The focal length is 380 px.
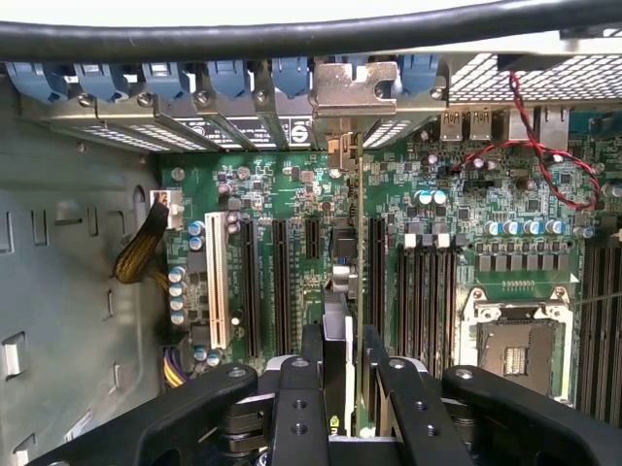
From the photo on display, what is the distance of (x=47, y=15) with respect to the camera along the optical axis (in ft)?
0.28

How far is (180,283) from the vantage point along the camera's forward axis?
0.803 ft

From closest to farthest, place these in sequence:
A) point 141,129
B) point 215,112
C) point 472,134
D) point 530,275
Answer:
point 215,112
point 141,129
point 472,134
point 530,275

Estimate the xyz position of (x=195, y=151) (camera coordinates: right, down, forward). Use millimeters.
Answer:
(-71, -53, 237)

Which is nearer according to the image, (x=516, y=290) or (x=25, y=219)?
(x=25, y=219)

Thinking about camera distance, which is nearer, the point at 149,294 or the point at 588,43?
the point at 588,43

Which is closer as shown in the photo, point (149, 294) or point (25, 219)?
point (25, 219)

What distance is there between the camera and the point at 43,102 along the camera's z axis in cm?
13.0

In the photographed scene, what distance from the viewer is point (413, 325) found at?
252mm

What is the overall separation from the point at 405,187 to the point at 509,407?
0.17 m

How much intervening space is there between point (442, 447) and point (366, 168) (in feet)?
0.63

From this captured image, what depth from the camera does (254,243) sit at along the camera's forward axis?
0.24 m

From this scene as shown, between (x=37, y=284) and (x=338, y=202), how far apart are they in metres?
0.16

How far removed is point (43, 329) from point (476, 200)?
24.0 centimetres

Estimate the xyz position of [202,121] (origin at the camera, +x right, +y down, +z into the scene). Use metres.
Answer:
(-0.043, -0.047, 0.154)

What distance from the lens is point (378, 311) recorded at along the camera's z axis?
249 mm

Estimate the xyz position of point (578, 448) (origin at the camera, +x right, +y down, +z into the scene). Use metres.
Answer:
(0.053, 0.041, 0.074)

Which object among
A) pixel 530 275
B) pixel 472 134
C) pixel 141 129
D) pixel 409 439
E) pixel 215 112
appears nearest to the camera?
pixel 409 439

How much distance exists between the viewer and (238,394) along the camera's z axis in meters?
0.10

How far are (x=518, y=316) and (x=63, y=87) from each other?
27.4cm

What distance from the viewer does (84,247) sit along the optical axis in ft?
0.56

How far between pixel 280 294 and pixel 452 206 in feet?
0.41

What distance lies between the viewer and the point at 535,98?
0.655ft
